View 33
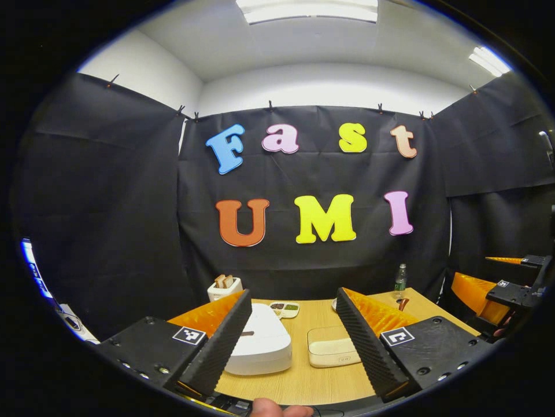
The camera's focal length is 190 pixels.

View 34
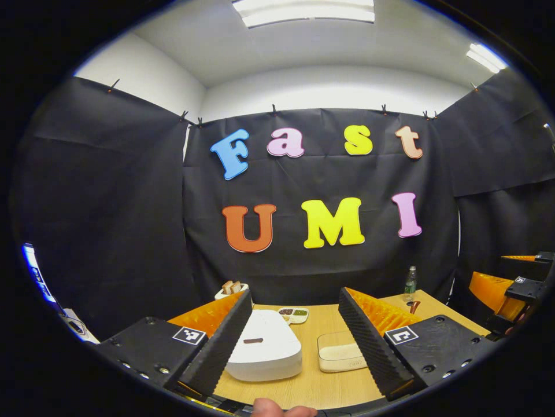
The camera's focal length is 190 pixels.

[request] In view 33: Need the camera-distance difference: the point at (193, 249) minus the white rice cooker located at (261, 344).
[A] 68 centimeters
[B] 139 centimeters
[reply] A
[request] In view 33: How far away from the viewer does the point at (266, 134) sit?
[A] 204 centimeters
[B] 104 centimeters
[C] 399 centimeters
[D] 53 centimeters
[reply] B
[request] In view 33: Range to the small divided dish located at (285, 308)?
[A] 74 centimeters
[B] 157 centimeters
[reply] A
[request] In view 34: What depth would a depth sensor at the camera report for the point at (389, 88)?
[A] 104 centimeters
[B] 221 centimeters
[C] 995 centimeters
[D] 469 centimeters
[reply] A
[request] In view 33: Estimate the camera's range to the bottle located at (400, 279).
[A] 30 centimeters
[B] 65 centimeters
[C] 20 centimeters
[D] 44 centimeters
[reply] B
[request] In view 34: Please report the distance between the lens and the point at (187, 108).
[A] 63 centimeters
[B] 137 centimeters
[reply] B
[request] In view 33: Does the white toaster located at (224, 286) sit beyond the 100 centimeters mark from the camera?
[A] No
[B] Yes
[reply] A
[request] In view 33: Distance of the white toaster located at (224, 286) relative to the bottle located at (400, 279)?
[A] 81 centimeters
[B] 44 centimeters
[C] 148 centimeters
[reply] A
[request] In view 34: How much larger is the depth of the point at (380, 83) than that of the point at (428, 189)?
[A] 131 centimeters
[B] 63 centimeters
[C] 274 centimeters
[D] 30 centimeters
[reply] D
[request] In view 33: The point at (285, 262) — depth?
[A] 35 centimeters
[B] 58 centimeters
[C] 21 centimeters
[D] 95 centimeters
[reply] D
